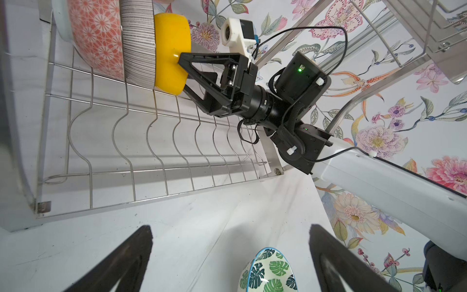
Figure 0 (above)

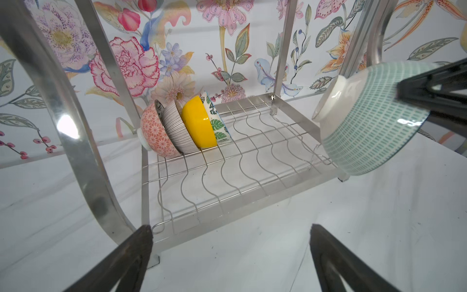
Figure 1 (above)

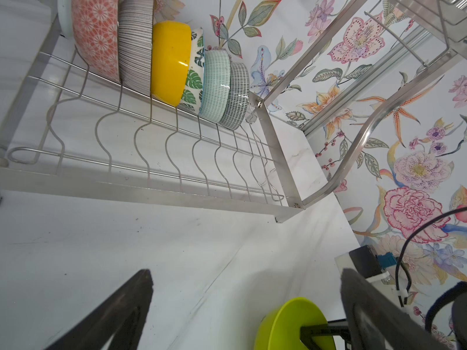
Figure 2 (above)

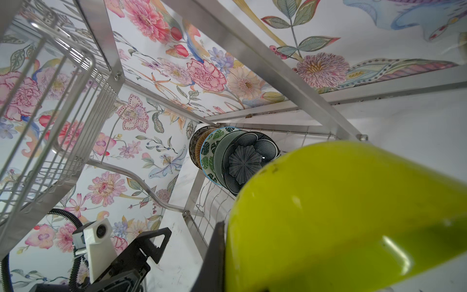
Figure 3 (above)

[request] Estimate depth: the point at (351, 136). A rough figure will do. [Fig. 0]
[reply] 0.60 m
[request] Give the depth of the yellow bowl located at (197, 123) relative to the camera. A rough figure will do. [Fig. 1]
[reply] 0.31 m
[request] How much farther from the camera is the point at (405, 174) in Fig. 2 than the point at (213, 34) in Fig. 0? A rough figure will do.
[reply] 0.10 m
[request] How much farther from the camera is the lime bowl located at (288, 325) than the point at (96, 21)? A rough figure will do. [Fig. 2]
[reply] 0.05 m
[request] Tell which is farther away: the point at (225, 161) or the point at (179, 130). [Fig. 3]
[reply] the point at (179, 130)
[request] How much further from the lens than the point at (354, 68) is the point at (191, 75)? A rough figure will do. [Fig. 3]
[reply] 0.24 m
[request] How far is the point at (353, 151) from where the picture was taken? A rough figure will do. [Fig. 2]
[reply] 0.29 m
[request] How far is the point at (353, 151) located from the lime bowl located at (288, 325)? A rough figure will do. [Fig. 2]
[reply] 0.25 m
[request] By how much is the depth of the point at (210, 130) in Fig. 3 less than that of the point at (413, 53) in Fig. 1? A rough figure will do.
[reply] 0.07 m
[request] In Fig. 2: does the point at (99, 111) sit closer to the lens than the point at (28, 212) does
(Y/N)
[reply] N
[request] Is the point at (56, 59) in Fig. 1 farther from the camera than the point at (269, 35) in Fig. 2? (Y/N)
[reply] N
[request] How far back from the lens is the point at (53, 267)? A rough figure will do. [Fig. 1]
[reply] 0.24 m
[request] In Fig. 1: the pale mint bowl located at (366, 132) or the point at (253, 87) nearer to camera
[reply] the pale mint bowl located at (366, 132)
